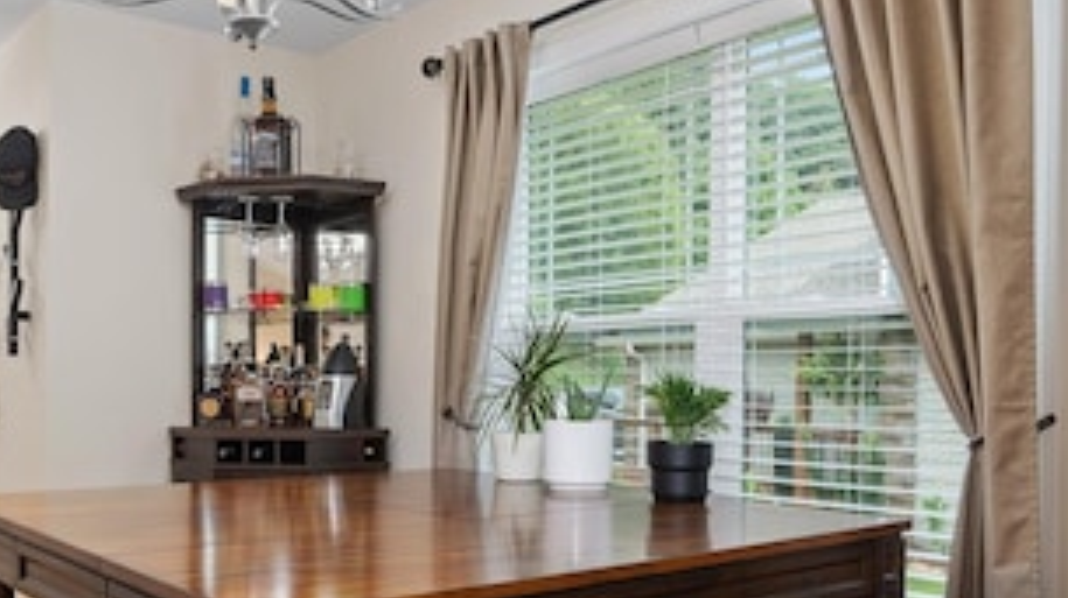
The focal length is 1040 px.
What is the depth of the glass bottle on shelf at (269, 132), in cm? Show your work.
Edges: (268, 75), (268, 176)
Physical size ≈ 37.3 cm
Size in pixels = 176 - 75 = 101 px
Distance = focal length × physical size / size in pixels = 1040 × 37.3 / 101 = 384.1 cm
